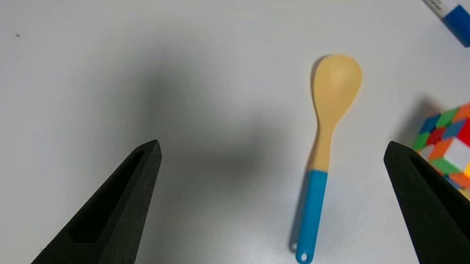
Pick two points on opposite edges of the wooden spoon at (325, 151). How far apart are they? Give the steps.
Real size ≈ 17.6 cm
Endpoints: (310, 263), (339, 54)
Size in the image = sqrt((339 - 310)^2 + (263 - 54)^2) = 211 px
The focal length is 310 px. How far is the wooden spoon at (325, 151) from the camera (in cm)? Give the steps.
Distance = focal length * real size / size in the image = 310 * 17.6 / 211 = 25.9 cm
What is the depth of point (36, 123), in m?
0.256
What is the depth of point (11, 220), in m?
0.251
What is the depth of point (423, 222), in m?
0.090
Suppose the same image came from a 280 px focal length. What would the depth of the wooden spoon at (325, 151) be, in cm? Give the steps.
Distance = focal length * real size / size in the image = 280 * 17.6 / 211 = 23.4 cm
